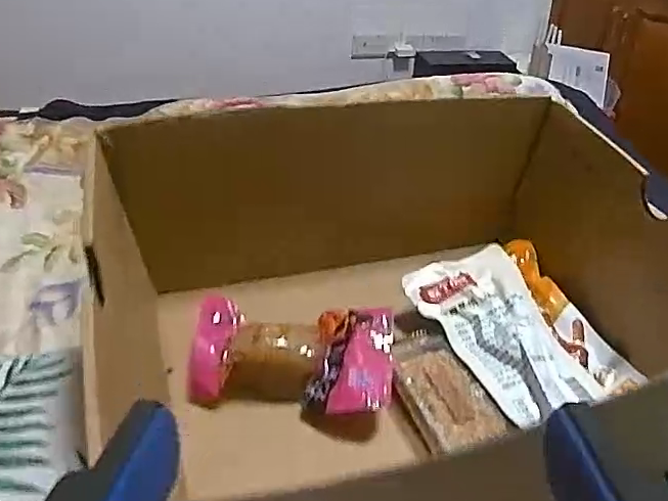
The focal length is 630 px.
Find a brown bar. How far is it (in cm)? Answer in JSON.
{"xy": [452, 397], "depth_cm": 34.1}
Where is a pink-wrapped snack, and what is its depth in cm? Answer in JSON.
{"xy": [283, 356], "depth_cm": 33.9}
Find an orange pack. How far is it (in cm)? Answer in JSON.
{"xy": [560, 320], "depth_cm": 38.8}
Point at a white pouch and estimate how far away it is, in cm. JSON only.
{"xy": [493, 335], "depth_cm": 37.1}
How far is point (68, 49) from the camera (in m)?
1.753
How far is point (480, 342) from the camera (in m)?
0.367
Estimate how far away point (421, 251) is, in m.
0.465
